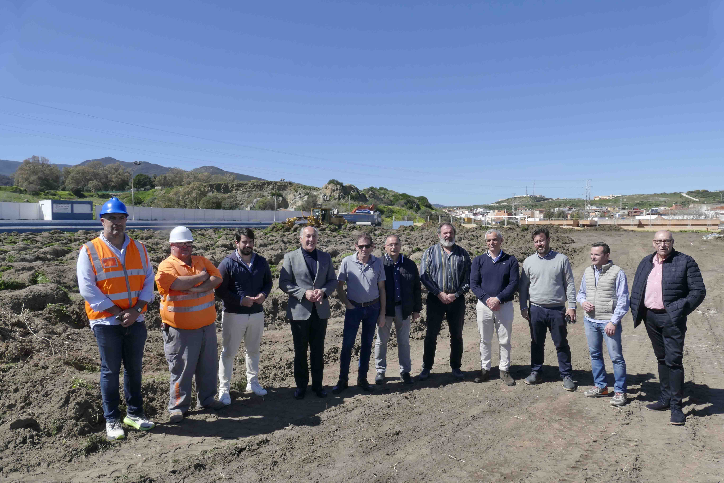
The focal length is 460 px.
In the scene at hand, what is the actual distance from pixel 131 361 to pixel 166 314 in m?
0.50

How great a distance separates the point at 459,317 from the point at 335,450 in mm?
2344

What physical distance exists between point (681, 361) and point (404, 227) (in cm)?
3656

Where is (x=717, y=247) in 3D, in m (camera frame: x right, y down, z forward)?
(17.82, 0.30, 22.86)

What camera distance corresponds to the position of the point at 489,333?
5.52m

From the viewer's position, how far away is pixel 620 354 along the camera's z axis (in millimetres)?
4734

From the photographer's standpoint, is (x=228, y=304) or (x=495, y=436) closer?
(x=495, y=436)

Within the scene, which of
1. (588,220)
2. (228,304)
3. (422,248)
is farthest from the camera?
(588,220)

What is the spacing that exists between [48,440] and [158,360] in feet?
7.90

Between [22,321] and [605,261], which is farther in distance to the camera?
[22,321]

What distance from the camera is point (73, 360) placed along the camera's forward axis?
5660 millimetres

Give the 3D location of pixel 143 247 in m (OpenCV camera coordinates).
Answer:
(-2.06, 0.06, 4.30)

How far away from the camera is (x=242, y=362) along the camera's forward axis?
648cm

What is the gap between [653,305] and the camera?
454 centimetres

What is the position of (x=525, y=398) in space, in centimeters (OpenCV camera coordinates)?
(177, 170, 494)

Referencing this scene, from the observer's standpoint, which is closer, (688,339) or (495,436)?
(495,436)

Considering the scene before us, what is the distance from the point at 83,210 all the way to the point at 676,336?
158 feet

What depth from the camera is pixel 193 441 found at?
4035mm

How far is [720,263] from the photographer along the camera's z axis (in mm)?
16406

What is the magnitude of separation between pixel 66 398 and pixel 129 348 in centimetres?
82

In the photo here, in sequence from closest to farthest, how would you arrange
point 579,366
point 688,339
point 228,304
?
point 228,304
point 579,366
point 688,339

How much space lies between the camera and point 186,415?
4.53m

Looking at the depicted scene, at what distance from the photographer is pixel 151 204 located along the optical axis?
76688 millimetres
